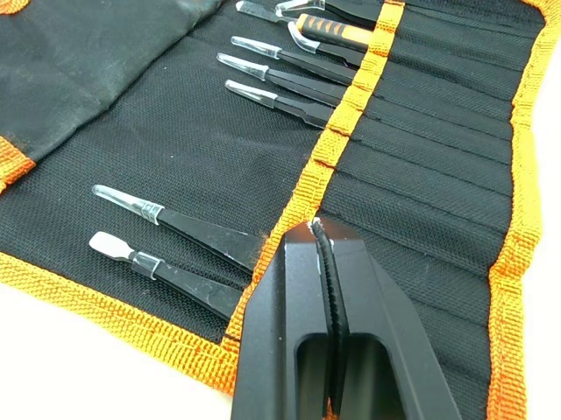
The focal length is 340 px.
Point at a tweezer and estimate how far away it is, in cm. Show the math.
Location: (314, 114)
Edge pixels: (225, 85), (328, 119)
Size in pixels = sqrt((328 - 225)**2 + (119 - 85)**2) = 108 px
True size ~ 4.6 cm
Depth = focal length * true size / size in pixels = 340 * 4.6 / 108 = 14.5 cm
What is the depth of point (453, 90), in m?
0.15
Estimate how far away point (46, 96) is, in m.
0.14
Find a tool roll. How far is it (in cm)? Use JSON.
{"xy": [116, 98], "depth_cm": 13.8}
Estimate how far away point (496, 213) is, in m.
0.11
